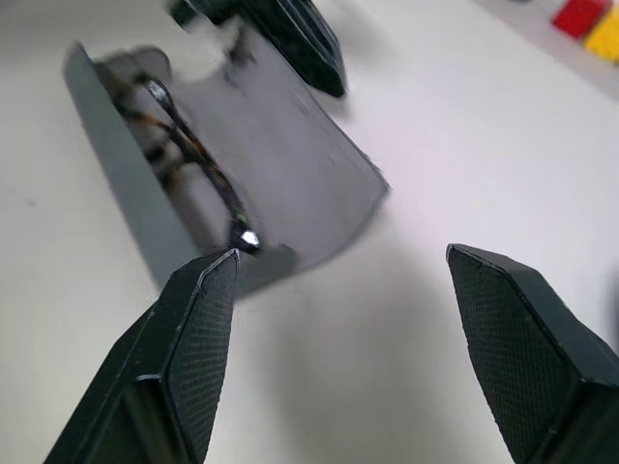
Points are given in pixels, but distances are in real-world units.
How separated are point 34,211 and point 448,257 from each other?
7.14 inches

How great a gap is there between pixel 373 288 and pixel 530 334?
0.121 metres

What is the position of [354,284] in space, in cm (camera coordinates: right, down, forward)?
(2.4, 2.6, 18.6)

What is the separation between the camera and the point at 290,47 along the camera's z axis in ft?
0.694

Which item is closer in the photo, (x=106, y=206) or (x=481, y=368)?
(x=481, y=368)

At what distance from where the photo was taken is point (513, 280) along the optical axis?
0.073 metres

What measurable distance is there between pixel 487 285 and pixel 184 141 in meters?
0.178

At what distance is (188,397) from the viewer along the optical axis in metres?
0.064

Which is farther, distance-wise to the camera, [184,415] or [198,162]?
[198,162]

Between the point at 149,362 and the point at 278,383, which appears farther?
the point at 278,383

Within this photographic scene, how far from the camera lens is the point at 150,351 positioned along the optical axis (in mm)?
61

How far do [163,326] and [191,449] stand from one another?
0.072 ft

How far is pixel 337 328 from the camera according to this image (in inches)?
6.72

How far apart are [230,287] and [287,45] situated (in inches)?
6.52

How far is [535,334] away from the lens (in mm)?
64

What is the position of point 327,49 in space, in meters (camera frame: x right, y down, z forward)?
(0.012, -0.100, 0.210)

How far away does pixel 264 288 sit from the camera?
0.176 metres

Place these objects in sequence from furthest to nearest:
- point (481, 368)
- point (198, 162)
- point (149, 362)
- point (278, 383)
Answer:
point (198, 162) → point (278, 383) → point (481, 368) → point (149, 362)

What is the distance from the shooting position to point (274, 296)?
175 mm

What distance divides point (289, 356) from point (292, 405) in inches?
0.79

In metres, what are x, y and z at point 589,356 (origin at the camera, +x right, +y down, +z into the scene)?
(0.044, 0.019, 0.058)

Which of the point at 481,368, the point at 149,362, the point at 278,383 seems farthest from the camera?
the point at 278,383

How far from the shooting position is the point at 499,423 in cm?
7.5
